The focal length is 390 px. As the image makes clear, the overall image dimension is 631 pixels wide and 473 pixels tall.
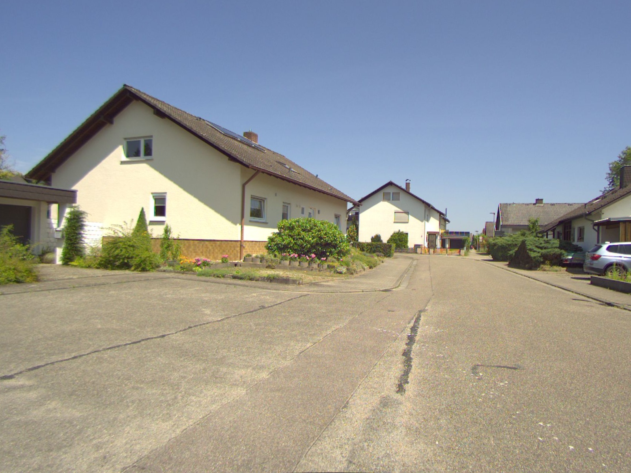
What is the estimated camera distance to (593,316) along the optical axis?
7.43 metres

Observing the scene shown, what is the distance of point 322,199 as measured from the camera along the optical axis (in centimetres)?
2560

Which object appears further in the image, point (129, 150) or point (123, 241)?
point (129, 150)

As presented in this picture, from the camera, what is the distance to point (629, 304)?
935cm

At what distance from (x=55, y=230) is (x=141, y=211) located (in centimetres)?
326

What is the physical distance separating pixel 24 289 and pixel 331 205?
2029cm

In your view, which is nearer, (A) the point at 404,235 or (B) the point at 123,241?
(B) the point at 123,241

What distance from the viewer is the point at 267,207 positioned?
19292 mm

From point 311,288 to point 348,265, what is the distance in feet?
18.8

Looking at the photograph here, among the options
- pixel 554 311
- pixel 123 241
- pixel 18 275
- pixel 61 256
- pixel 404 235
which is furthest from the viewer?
pixel 404 235

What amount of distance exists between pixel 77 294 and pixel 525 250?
24.8 meters

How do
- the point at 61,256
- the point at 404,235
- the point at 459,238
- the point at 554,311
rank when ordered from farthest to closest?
the point at 459,238
the point at 404,235
the point at 61,256
the point at 554,311

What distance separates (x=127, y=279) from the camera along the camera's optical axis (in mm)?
10774

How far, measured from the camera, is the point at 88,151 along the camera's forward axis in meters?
20.6

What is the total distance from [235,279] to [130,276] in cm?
289

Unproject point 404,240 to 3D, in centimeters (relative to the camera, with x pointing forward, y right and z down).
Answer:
(5079, 1177, 50)

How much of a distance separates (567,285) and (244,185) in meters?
13.3

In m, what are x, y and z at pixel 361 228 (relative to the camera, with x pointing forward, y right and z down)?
(55.20, 6.58, -1.06)

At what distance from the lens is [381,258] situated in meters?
26.5

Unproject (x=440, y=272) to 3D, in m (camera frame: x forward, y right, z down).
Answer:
(17.03, 5.56, 1.55)

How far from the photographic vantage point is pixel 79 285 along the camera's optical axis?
951 centimetres

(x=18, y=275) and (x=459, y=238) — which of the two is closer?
(x=18, y=275)

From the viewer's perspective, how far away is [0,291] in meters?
8.10
